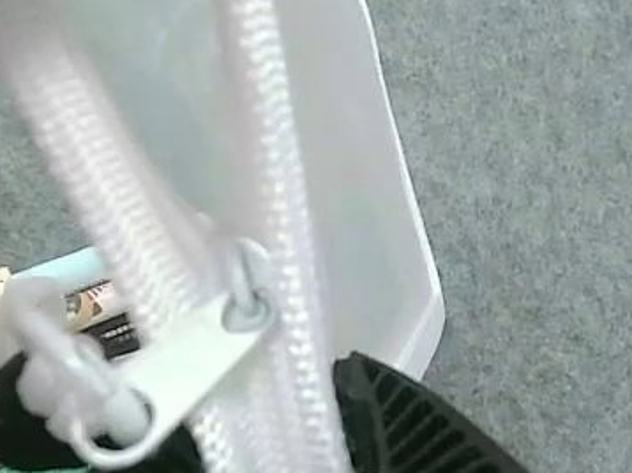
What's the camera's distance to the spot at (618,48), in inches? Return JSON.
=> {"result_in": 14.0}
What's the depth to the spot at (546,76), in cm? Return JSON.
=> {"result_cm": 33.6}
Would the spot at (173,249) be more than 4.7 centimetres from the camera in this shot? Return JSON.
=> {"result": true}
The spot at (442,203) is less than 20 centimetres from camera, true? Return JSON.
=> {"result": false}
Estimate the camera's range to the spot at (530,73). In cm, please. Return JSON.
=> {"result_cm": 33.2}
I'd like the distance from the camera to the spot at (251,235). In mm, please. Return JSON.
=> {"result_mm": 96}
